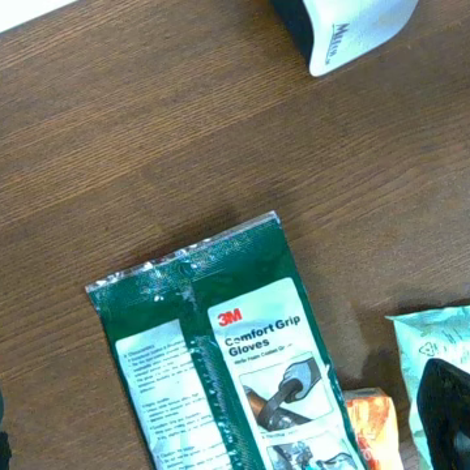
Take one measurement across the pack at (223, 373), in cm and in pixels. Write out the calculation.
Actual size ≈ 13.3 cm
Endpoints: (133, 407), (322, 338)
Apparent size = √((322 - 133)² + (407 - 338)²) = 201 px
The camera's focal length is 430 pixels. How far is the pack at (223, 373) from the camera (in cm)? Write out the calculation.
Distance from the camera = focal length × actual size / apparent size = 430 × 13.3 / 201 = 28.5 cm
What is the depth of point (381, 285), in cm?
30.7
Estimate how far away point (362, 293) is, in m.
0.31
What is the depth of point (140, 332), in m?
0.29
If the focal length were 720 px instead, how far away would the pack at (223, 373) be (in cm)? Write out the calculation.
Distance from the camera = focal length × actual size / apparent size = 720 × 13.3 / 201 = 47.6 cm
